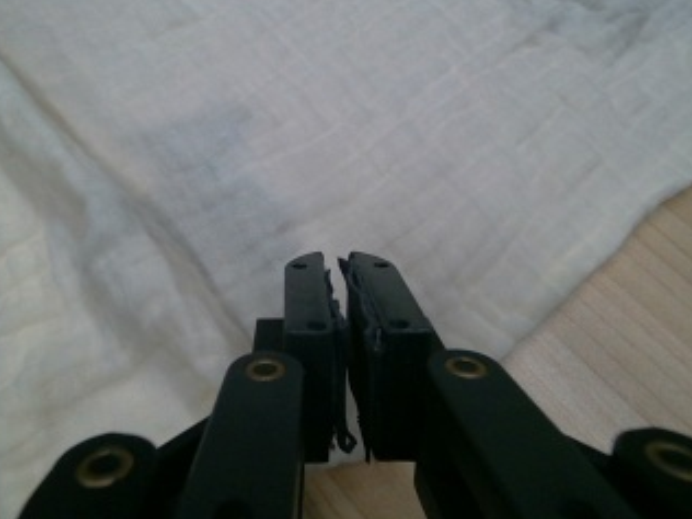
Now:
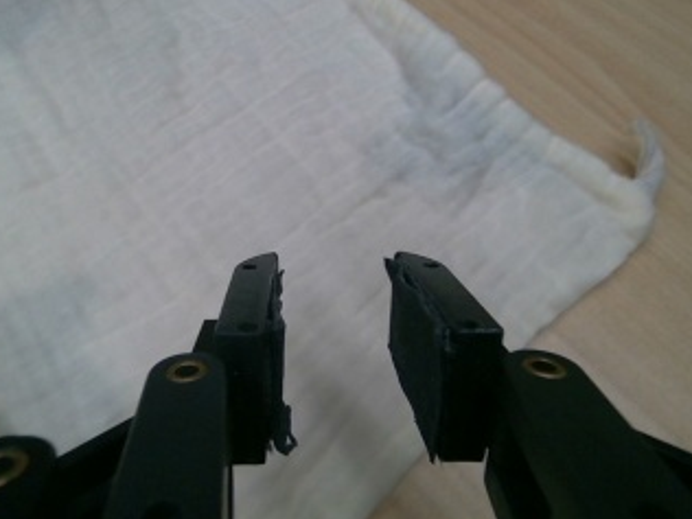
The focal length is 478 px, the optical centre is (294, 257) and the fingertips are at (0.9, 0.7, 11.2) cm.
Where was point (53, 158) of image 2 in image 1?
[194, 6]
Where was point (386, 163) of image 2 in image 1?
[537, 13]
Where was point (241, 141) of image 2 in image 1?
out of view
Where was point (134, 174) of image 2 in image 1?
[279, 19]
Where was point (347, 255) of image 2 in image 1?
[504, 93]
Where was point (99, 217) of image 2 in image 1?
[248, 56]
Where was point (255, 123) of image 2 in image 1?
out of view
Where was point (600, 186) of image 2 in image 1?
out of view
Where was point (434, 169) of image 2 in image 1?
[590, 17]
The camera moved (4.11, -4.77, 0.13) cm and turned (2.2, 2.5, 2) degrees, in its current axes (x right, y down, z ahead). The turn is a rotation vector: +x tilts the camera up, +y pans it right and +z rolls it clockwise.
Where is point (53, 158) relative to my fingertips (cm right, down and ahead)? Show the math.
Match in image 1: (194, 6)
Lens distortion: small
Without the rotation = (194, 6) rotated by (-2.2, -2.5, -2) degrees = (166, 30)
Shift in y = 30 - 158 = -128 px
Pixels from centre = 30 - 257 = -227 px
Depth = (focal length * move down - pixels from centre * move ahead) / shift = (478 * (-4.77) - (-227) * 0.13) / (-128) = (-2280.06 - (-29.51)) / (-128) = -2250.55 / (-128) = 17.6 cm
Right of the camera = (x - centre x) * depth / focal length = (53 - 294) * 17.6 / 478 = -8.9 cm
Down from the camera = (y - centre y) * depth / focal length = (158 - 257) * 17.6 / 478 = -3.6 cm
Offset = (right, down, depth) - fingertips = (-8.9, -3.6, 17.6) - (0.9, 0.7, 11.2) = (-9.8, -4.3, 6.4) cm
Would closing now pinch that exact spot? no
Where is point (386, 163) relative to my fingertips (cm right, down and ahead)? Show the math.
Match in image 1: (537, 13)
Lens distortion: small
Without the rotation = (537, 13) rotated by (-2.2, -2.5, -2) degrees = (499, 33)
Shift in y = 33 - 163 = -130 px
Pixels from centre = 33 - 257 = -224 px
Depth = (focal length * move down - pixels from centre * move ahead) / shift = (478 * (-4.77) - (-224) * 0.13) / (-130) = (-2280.06 - (-29.12)) / (-130) = -2250.94 / (-130) = 17.3 cm
Right of the camera = (x - centre x) * depth / focal length = (386 - 294) * 17.3 / 478 = 3.3 cm
Down from the camera = (y - centre y) * depth / focal length = (163 - 257) * 17.3 / 478 = -3.4 cm
Offset = (right, down, depth) - fingertips = (3.3, -3.4, 17.3) - (0.9, 0.7, 11.2) = (2.4, -4.1, 6.1) cm
Would closing now pinch that exact spot? no
